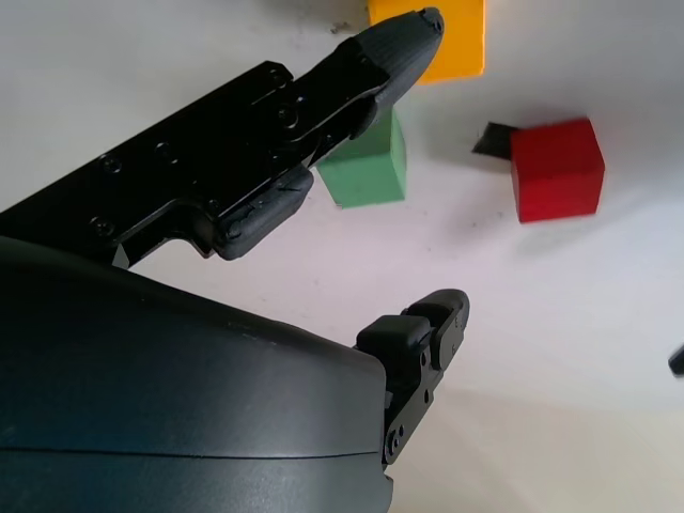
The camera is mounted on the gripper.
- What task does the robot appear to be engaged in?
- Manipulating coloured blocks
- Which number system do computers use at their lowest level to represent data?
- The binary system
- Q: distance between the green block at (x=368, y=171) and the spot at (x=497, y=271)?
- ~9.0 in
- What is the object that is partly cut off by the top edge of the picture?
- It is a yellow-orange block.
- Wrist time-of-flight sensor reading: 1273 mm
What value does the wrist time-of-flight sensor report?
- The wrist time-of-flight sensor reports 1273 mm.
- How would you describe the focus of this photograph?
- Slightly soft, but clear enough
